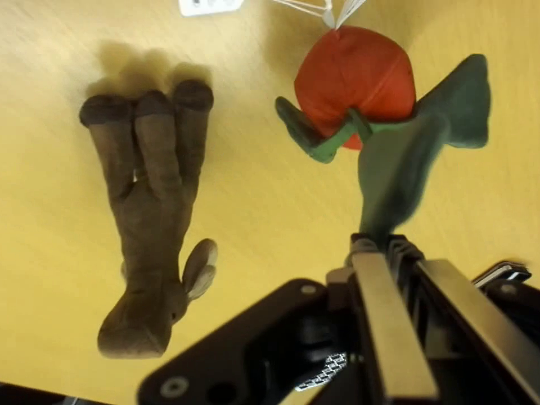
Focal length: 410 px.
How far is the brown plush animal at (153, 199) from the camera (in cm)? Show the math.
Physical size ≈ 18.5 cm
Endpoints: (145, 94), (165, 348)
Size in pixels = √((165 - 145)² + (348 - 94)²) = 255 px
Distance = focal length · physical size / size in pixels = 410 · 18.5 / 255 = 29.7 cm
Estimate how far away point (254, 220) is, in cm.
48.4
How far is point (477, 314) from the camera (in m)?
0.102
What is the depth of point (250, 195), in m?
0.451
